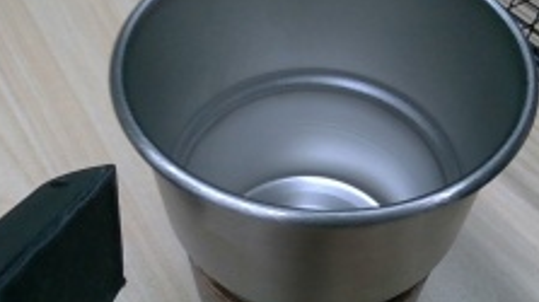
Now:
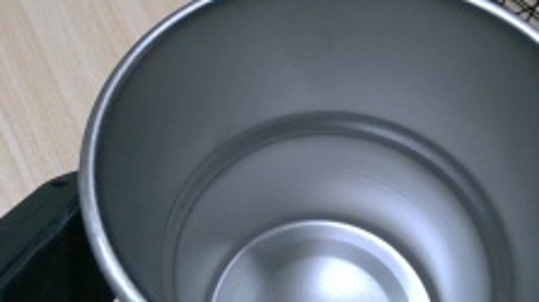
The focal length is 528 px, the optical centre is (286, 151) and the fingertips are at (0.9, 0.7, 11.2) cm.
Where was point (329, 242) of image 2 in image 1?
[310, 194]
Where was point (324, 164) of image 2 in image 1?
[304, 119]
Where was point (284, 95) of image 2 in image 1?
[268, 52]
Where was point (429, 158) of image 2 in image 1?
[391, 103]
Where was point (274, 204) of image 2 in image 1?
[261, 160]
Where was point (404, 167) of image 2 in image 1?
[371, 115]
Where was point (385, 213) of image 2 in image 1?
[356, 164]
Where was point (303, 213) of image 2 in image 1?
[286, 170]
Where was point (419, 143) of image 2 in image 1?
[383, 91]
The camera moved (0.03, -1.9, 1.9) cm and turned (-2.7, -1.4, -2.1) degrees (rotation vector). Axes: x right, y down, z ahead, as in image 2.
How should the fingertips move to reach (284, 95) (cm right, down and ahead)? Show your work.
Same point in image 1: (268, 52)
Lens distortion: small
Corrected for the turn = (268, 52) rotated by (2.7, 1.4, 2.1) degrees = (285, 26)
Parallax in y = 26 - 95 = -69 px
Pixels from centre = 26 - 151 = -125 px
Depth = (focal length · move down - pixels from centre · move ahead) / parallax = (528 · (-1.9) - (-125) · 1.9) / (-69) = (-1003.2 - (-237.5)) / (-69) = -765.7 / (-69) = 11.1 cm
Right of the camera = (x - centre x) · depth / focal length = (284 - 286) · 11.1 / 528 = 0.0 cm
Down from the camera = (y - centre y) · depth / focal length = (95 - 151) · 11.1 / 528 = -1.2 cm
Offset = (right, down, depth) - fingertips = (0.0, -1.2, 11.1) - (0.9, 0.7, 11.2) = (-0.9, -1.9, -0.1) cm
Between the fingers? no
